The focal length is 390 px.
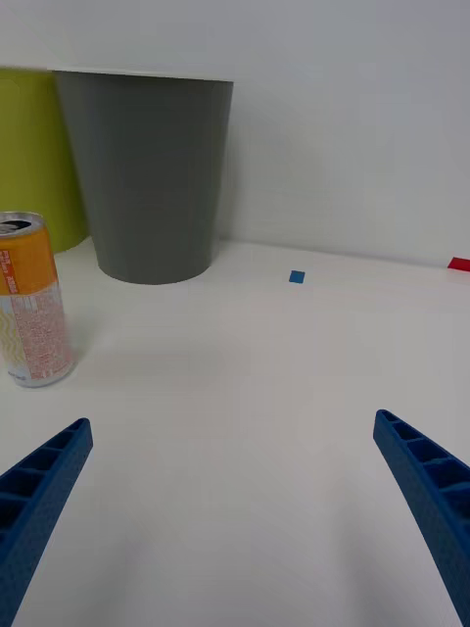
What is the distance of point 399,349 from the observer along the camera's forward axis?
15.33 inches

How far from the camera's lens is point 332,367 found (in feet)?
1.174

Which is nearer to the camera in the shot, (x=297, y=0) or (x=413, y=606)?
(x=413, y=606)

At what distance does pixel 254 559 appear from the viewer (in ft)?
0.681

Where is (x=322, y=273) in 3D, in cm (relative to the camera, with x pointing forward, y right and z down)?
(53.7, 12.7, -5.9)

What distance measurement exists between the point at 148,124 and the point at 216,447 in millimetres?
305

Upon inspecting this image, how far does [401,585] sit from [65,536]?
0.606ft

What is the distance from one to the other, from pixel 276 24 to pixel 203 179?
0.217m

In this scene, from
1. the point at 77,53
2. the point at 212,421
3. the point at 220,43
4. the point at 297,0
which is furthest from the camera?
the point at 77,53

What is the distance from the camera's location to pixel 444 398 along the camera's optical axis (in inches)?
12.93

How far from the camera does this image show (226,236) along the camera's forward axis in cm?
62.5

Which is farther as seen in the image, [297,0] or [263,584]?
[297,0]

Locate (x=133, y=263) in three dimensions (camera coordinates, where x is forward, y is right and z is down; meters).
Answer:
(0.465, -0.118, -0.064)

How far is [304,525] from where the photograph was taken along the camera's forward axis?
0.226 meters

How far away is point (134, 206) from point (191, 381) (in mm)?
213

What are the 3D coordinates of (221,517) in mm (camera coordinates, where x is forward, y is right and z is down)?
(227, -6, 120)

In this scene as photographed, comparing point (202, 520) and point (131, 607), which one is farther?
point (202, 520)

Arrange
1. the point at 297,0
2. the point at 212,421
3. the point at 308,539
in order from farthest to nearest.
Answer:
1. the point at 297,0
2. the point at 212,421
3. the point at 308,539

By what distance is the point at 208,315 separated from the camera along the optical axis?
42.4cm

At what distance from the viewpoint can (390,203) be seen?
54.5cm

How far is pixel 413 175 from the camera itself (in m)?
0.518

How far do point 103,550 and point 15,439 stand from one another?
0.360 feet

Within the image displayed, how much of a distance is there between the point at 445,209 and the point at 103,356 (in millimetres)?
491
